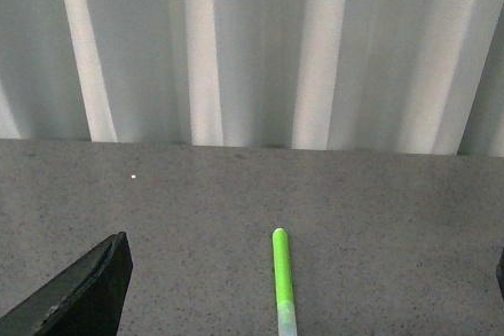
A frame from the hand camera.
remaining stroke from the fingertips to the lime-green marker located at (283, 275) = 246 millimeters
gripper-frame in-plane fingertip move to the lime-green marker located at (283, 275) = 6 millimeters to the right; 249 millimeters down
